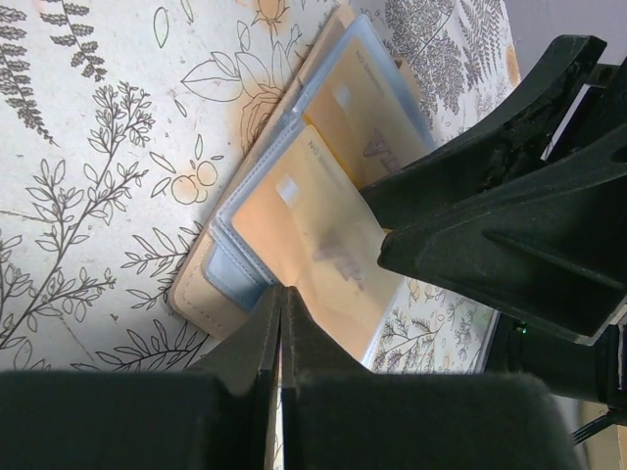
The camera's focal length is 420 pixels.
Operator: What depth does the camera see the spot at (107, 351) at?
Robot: That's 4.2 in.
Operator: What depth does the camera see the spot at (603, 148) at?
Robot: That's 5.4 in.
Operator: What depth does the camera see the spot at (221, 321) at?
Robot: That's 5.3 in.
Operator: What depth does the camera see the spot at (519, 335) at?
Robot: That's 13.8 in.
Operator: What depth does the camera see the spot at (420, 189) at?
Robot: That's 7.3 in.
